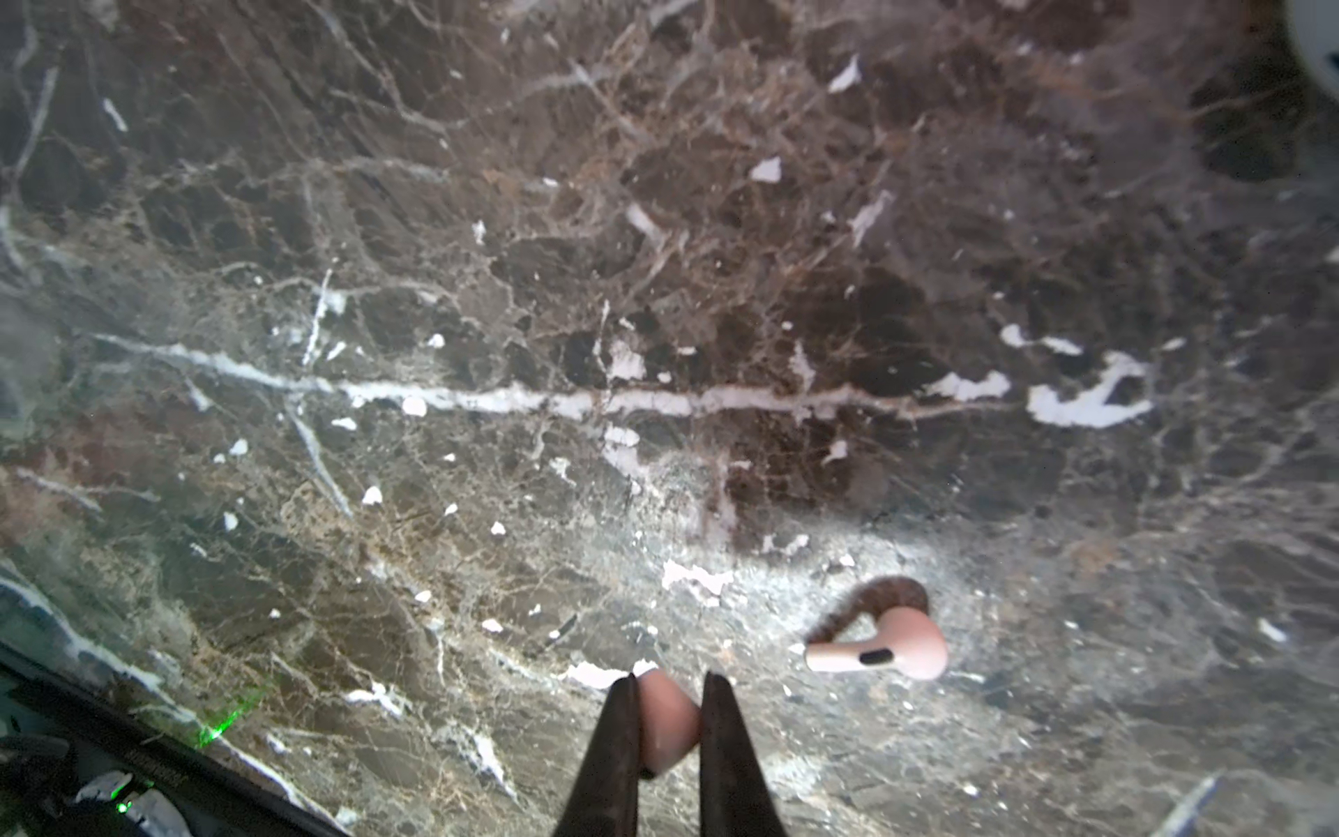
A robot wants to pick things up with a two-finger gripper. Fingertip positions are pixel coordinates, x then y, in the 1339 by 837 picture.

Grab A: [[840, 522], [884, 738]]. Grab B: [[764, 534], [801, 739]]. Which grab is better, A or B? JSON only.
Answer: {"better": "A", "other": "slips"}

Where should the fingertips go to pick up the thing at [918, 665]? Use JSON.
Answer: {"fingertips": [[856, 568], [879, 697]]}

